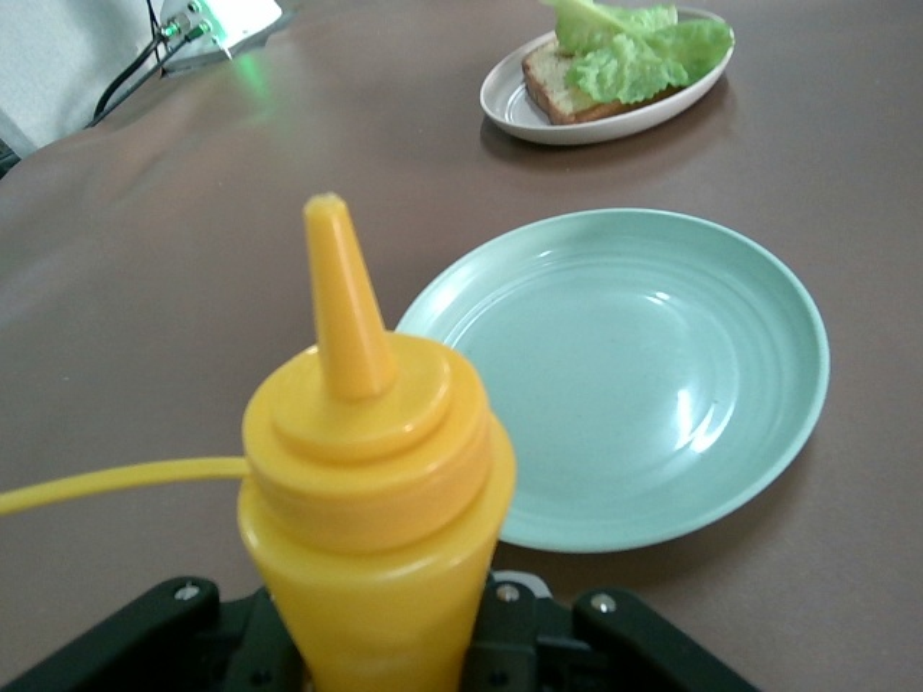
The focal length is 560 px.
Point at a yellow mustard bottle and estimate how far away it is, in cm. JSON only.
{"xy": [377, 490], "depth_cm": 7.9}
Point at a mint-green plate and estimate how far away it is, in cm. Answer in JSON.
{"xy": [649, 352], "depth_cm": 26.9}
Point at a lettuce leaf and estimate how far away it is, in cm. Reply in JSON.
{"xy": [632, 54], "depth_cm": 40.5}
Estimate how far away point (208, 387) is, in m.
0.357
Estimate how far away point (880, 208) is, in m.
0.294
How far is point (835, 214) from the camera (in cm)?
30.1
